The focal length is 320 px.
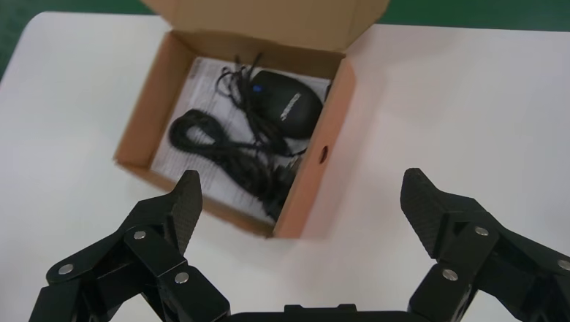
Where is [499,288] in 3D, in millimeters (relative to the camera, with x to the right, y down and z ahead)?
(65, 39, 96)

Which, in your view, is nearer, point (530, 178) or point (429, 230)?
point (429, 230)

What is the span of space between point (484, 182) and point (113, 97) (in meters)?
0.516

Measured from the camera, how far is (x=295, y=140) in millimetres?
356

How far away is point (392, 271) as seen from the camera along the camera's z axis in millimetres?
294

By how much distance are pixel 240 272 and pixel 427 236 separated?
0.274 meters

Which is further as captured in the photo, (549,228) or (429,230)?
(549,228)

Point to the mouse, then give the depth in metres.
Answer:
[288, 102], 0.345 metres

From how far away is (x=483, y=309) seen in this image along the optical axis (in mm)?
264

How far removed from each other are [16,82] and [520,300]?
2.745ft

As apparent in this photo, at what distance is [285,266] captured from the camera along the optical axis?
33.7 cm

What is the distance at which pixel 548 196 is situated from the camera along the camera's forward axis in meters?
0.260

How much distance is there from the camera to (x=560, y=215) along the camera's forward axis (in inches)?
9.94

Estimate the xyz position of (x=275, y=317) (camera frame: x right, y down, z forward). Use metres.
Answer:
(-0.002, 0.034, 0.068)

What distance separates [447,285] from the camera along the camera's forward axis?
7.6 cm

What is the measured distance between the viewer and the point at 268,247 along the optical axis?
34.9cm

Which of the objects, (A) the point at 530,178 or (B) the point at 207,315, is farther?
(A) the point at 530,178

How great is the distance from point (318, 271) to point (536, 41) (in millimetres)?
297
